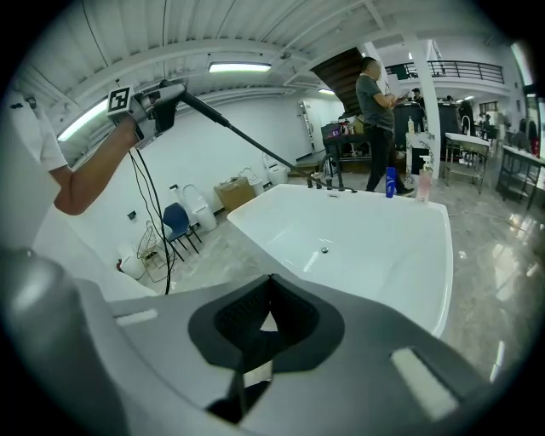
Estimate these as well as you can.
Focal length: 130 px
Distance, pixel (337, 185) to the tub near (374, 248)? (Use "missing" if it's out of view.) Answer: Between pixel (337, 185) and the tub near (374, 248), the distance is 6.0ft.
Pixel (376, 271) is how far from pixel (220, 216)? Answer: A straight line from pixel (220, 216) to pixel (376, 271) would be 9.7ft long.
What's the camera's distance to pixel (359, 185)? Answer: The z-distance from the camera to pixel (359, 185) is 6.7ft.
